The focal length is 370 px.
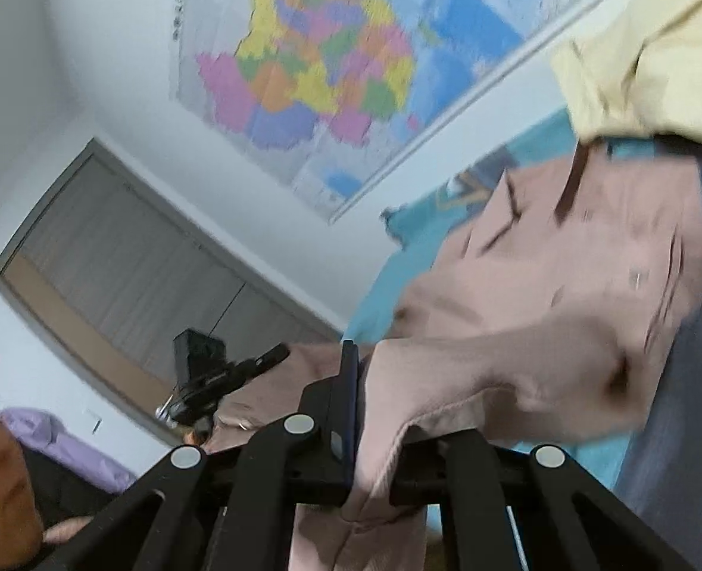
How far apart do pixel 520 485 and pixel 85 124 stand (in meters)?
2.617

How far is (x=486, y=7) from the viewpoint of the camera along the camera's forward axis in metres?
0.357

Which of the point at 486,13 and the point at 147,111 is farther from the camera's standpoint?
the point at 147,111

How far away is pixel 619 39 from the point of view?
26.7 cm

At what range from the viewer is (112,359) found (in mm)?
1712

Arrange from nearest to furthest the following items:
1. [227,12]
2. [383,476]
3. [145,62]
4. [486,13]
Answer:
[383,476]
[486,13]
[227,12]
[145,62]

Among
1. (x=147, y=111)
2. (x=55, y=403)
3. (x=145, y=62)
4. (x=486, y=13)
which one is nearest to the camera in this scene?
(x=486, y=13)

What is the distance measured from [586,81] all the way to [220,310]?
190.9cm

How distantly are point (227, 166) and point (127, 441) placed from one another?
1.638 m

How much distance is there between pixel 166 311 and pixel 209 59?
4.730ft

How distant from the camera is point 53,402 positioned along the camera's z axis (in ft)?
5.191

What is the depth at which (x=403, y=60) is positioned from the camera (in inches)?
19.97

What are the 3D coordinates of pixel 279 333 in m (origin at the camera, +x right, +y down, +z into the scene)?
(-0.385, 0.261, 1.964)

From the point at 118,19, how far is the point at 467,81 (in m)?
1.103

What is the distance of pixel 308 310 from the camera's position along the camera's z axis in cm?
198.9

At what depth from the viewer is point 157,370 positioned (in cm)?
177.8

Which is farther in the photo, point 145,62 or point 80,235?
point 80,235

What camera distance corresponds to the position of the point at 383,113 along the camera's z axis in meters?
0.635

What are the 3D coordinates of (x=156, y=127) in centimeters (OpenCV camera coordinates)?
(-81.6, -64.0, 128.0)

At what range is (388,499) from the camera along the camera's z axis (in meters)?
0.071

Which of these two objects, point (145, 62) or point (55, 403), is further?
point (55, 403)

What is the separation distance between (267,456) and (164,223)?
2.107 meters

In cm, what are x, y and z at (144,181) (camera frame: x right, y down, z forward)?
(-120.1, -58.2, 183.8)
